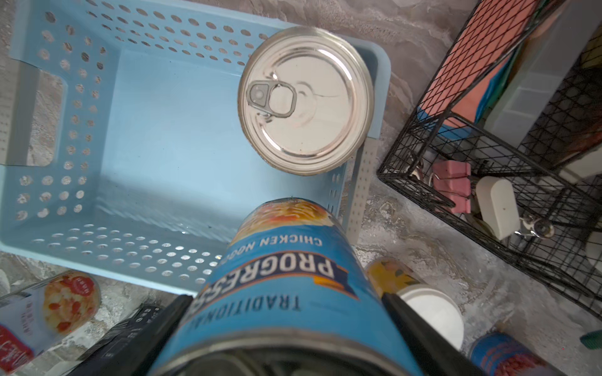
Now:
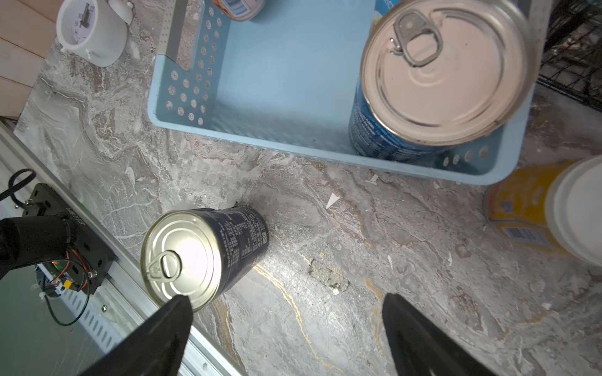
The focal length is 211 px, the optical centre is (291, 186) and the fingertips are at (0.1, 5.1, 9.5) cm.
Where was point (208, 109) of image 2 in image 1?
[90, 190]
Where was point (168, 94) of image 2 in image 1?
[18, 204]
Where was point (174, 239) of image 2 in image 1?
out of view
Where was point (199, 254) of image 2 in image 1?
out of view
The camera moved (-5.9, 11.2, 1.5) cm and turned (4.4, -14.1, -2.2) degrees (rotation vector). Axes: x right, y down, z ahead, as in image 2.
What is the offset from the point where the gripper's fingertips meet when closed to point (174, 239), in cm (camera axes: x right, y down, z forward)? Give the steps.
Same point in image 1: out of view, so can't triangulate
Depth ≈ 16.8 cm
Right of the camera ≈ -9.3 cm
Down from the camera ≈ 4.0 cm
From the fingertips = (right, down, depth) - fingertips = (-9.3, 4.0, 16.8) - (0.1, 5.1, 9.5) = (-9.4, -1.1, 7.3) cm
Would closing now pinch that exact spot? no
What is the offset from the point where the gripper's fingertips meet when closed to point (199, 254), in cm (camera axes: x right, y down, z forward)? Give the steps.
Same point in image 1: out of view, so can't triangulate
Depth ≈ 16.2 cm
Right of the camera ≈ -7.0 cm
Down from the camera ≈ 4.9 cm
From the fingertips = (right, down, depth) - fingertips = (-7.0, 4.9, 16.2) - (0.1, 5.1, 9.5) = (-7.1, -0.2, 6.7) cm
Would closing now pinch that exact spot? no
